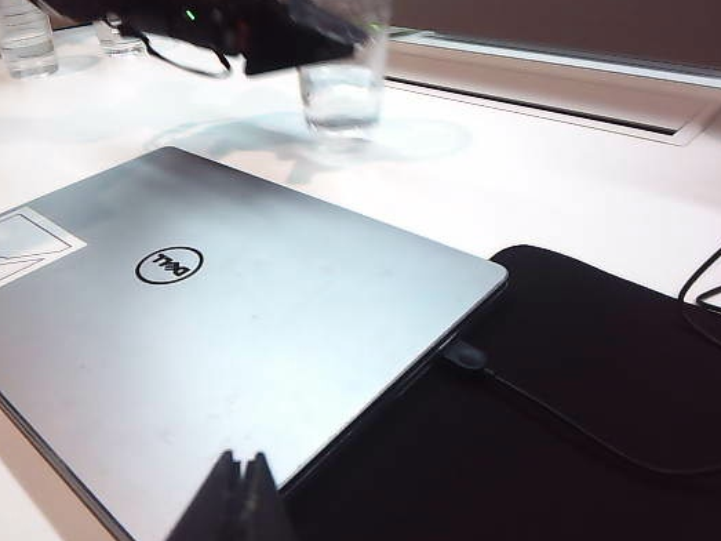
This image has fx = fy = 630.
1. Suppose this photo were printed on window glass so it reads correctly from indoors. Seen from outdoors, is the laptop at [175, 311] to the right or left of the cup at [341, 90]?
Right.
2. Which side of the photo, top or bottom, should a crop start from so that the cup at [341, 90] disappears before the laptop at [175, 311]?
Top.
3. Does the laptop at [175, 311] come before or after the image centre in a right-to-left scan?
After.
